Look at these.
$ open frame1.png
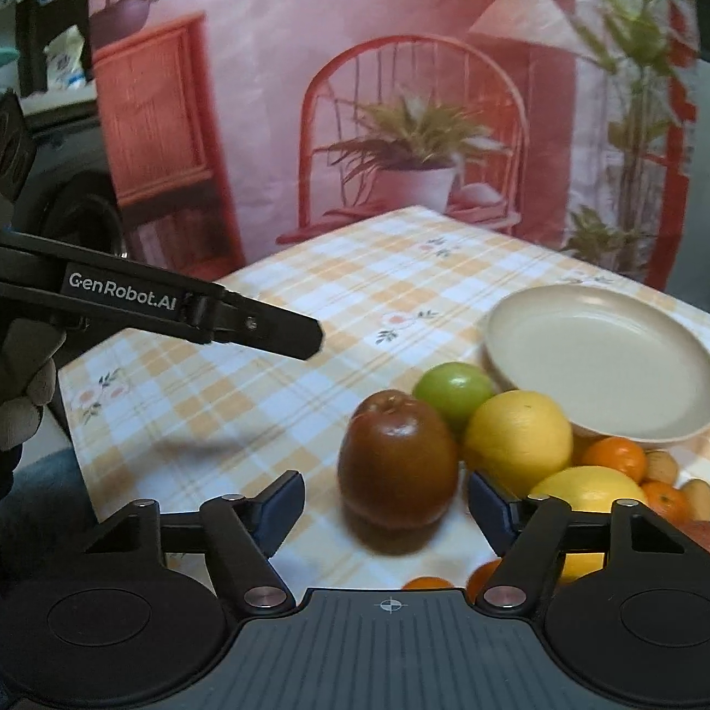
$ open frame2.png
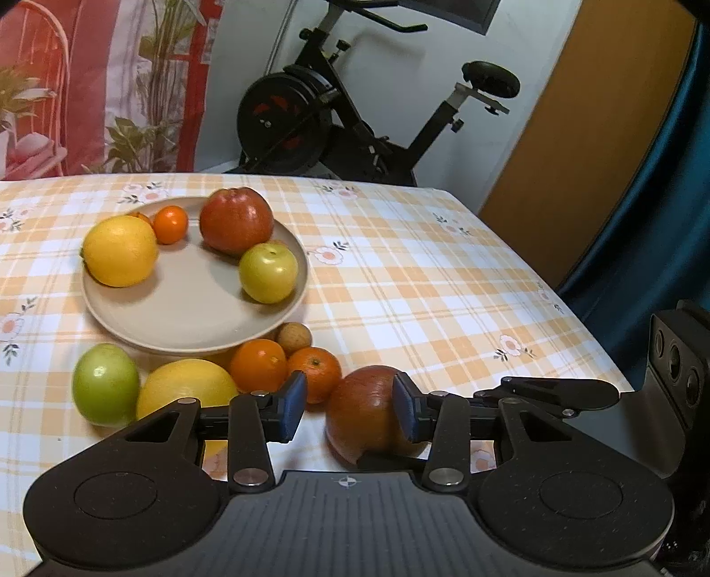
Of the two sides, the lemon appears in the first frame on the right.
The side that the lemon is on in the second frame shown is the left.
